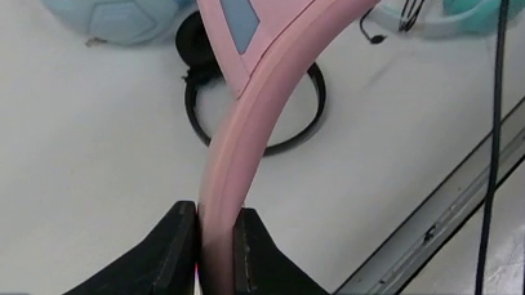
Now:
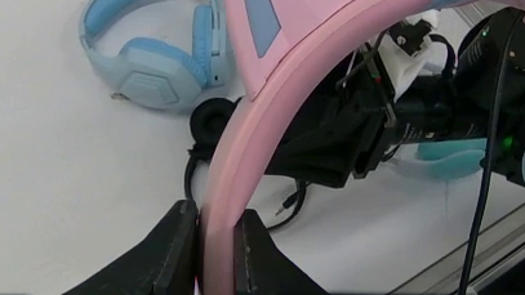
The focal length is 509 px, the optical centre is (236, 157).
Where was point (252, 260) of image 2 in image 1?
on the gripper
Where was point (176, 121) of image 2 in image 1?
[161, 51]
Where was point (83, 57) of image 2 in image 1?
[43, 9]
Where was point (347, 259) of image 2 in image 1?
[390, 151]
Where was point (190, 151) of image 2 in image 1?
[185, 78]
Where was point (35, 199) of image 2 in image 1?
[33, 174]
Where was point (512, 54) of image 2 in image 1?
moved
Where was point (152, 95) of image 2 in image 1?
[126, 27]
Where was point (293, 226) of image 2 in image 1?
[320, 130]
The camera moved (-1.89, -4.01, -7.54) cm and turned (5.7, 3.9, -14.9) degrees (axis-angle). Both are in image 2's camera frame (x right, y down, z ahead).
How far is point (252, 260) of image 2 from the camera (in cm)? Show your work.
In image 1: it moves with the camera, so can't triangulate
Estimated depth ≈ 9.9 cm
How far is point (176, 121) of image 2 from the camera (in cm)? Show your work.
In image 1: (161, 51)
Lens distortion: small
Without the rotation = (161, 51) rotated by (-5.7, -3.9, 14.9) degrees = (150, 82)
Disparity in y = 82 − 121 = -39 px
Pixels from centre = 82 − 157 = -75 px
Depth = (focal length × move down − pixels from centre × move ahead) ÷ disparity = (509 × (-4.01) − (-75) × (-7.54)) ÷ (-39) = (-2041.09 − 565.5) ÷ (-39) = -2606.59 ÷ (-39) = 66.8 cm
